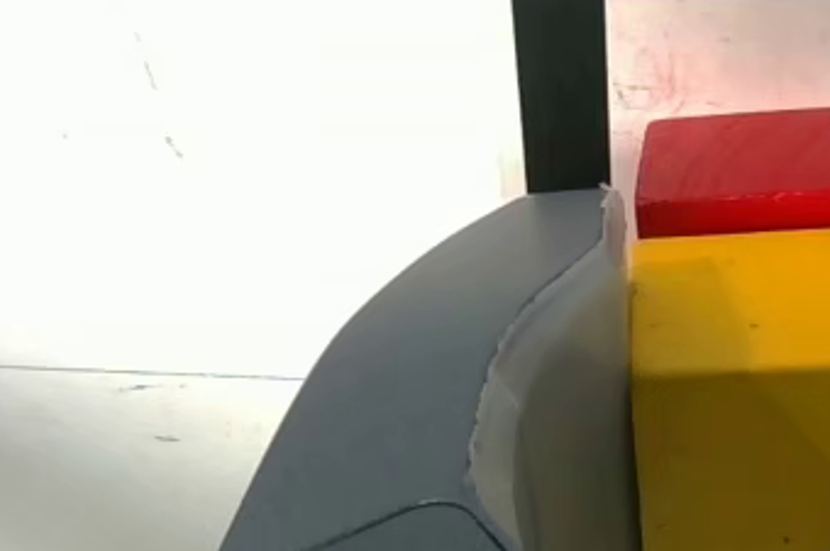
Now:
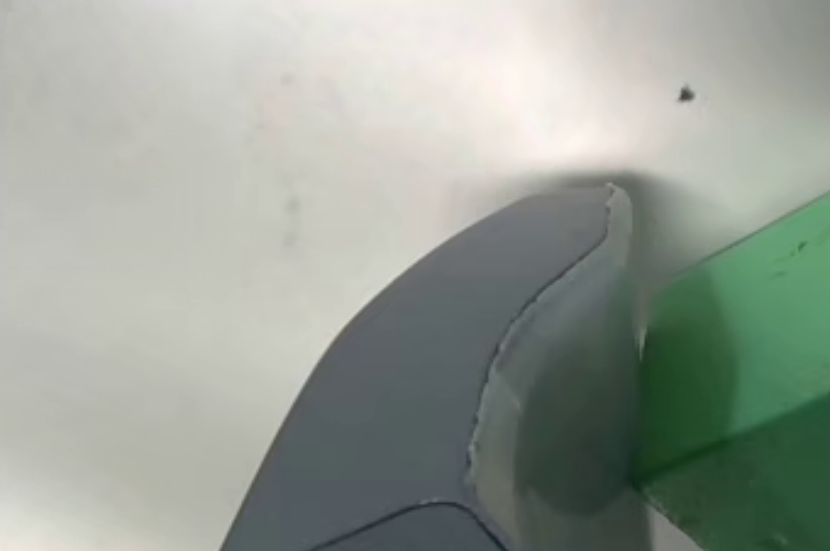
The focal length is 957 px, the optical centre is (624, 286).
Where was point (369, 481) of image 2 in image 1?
on the gripper
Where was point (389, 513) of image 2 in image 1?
on the gripper
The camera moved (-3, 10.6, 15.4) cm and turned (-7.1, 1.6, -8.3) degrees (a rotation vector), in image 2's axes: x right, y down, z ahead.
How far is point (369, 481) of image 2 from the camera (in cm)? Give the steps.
In image 1: it moves with the camera, so can't triangulate
Depth ≈ 8.0 cm
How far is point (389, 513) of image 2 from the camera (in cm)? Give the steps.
In image 1: it moves with the camera, so can't triangulate
Depth ≈ 7.6 cm
